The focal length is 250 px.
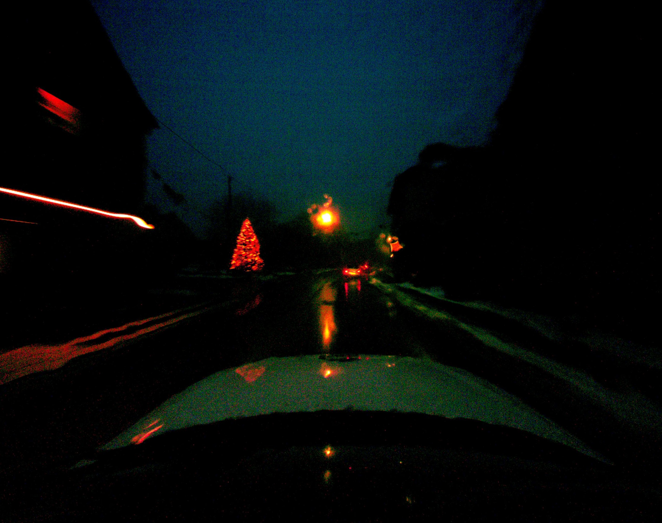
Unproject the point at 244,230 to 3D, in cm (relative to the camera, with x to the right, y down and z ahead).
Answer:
(-833, -265, 2257)

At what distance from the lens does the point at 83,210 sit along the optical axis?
15.8ft

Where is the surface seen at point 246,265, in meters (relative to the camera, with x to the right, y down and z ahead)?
(-7.88, 0.45, 21.96)

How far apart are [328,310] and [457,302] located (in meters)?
4.34

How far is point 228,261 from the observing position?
2535cm

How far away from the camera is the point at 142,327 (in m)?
5.26

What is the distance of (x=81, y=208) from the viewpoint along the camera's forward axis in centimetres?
463

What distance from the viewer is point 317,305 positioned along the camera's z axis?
28.7 feet

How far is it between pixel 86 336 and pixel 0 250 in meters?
2.07

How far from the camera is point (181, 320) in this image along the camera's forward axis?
6.02 m

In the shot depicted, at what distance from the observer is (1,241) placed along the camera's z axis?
14.5 feet

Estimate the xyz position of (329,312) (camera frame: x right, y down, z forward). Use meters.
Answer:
(-0.18, 1.54, 7.42)

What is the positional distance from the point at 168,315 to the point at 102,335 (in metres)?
1.42

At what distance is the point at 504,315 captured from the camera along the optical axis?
246 inches

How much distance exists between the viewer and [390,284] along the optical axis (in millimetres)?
15611
